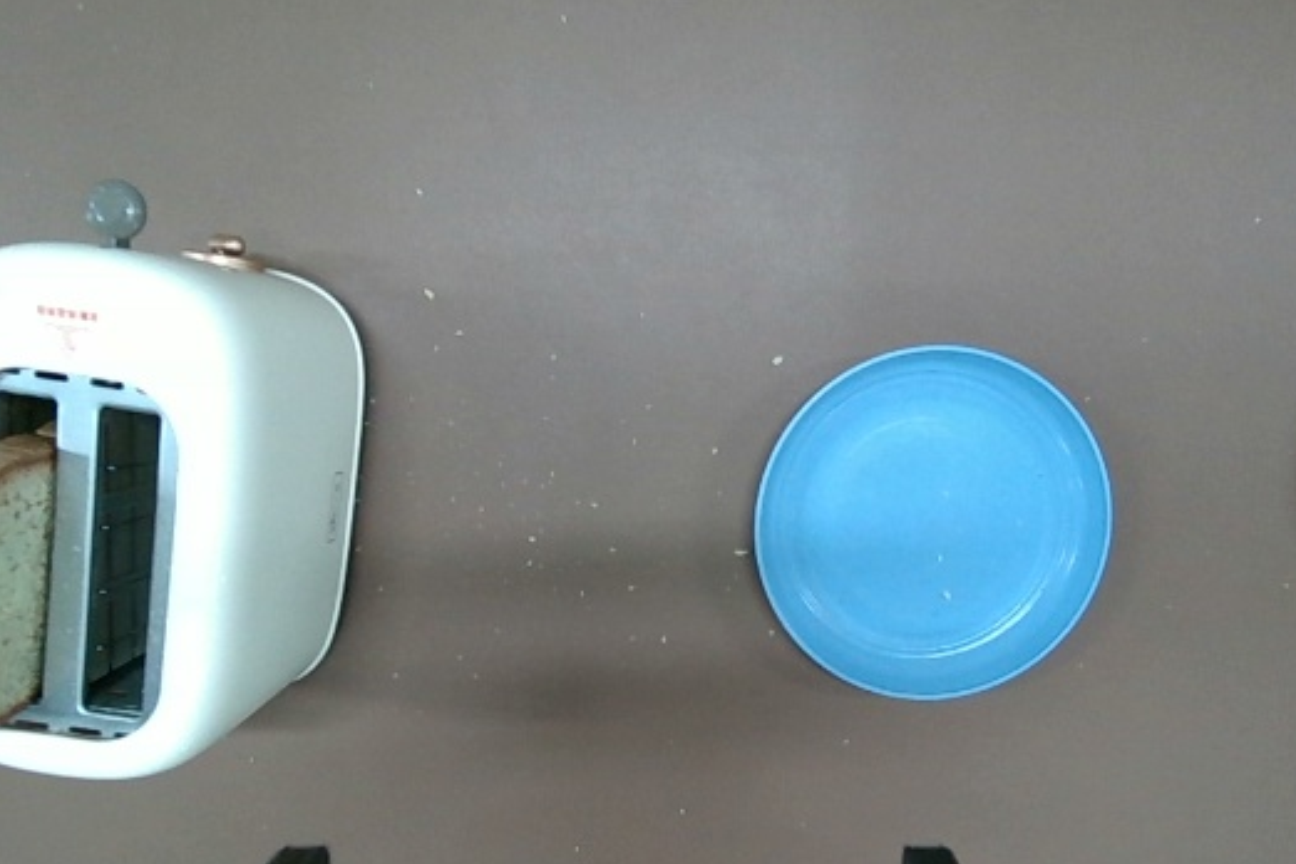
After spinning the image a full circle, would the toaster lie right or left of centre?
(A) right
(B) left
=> B
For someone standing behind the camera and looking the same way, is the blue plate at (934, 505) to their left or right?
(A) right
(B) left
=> A
